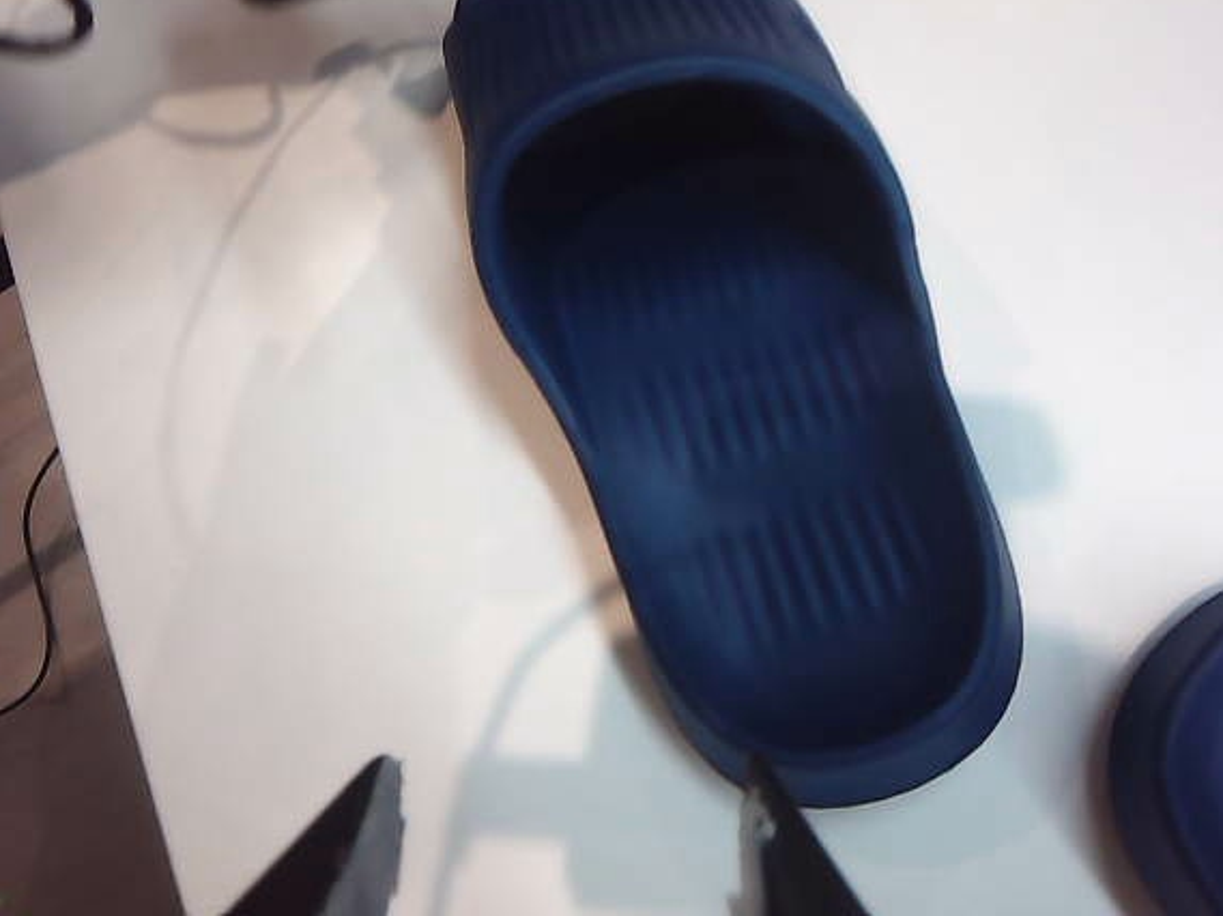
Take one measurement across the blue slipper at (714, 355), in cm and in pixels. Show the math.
Actual span: about 9.5 cm
Edge pixels: (564, 424), (916, 265)
Span in pixels = sqrt((916 - 564)^2 + (424 - 265)^2) = 386 px
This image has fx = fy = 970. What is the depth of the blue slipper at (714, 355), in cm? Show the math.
Depth = focal length * actual span / span in pixels = 970 * 9.5 / 386 = 23.9 cm
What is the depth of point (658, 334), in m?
0.251
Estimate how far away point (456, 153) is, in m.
0.326
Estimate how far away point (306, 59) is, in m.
0.356
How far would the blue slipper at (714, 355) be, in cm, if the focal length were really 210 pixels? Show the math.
Depth = focal length * actual span / span in pixels = 210 * 9.5 / 386 = 5.2 cm
